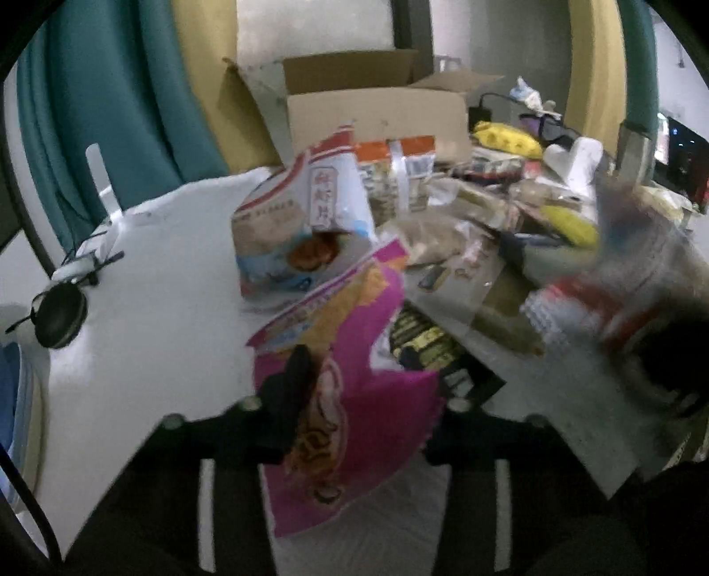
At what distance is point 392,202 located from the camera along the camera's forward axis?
0.678ft

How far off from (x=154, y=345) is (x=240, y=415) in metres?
0.15

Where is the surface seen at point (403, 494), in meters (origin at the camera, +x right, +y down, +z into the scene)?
(0.024, 0.097, 0.098)

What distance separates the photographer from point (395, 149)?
0.19 meters

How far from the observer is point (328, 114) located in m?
0.30

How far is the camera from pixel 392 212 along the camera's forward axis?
0.698 feet

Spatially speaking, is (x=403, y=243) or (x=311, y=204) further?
(x=403, y=243)

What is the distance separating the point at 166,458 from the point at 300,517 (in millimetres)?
59

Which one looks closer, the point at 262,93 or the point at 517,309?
the point at 517,309

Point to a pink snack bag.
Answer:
(355,399)

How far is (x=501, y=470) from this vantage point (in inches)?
3.83

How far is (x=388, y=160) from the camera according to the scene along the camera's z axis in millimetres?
191

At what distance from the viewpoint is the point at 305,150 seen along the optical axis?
0.15m

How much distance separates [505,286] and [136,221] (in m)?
0.52

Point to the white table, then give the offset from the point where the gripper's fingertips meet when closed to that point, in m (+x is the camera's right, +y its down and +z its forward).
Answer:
(155, 288), offset (-0.194, -0.033, 0.086)

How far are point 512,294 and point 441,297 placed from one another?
0.161 feet

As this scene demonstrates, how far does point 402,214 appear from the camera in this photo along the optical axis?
0.21 meters

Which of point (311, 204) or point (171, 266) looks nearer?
point (311, 204)

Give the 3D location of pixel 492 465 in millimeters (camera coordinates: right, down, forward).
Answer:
(35, 45, 51)
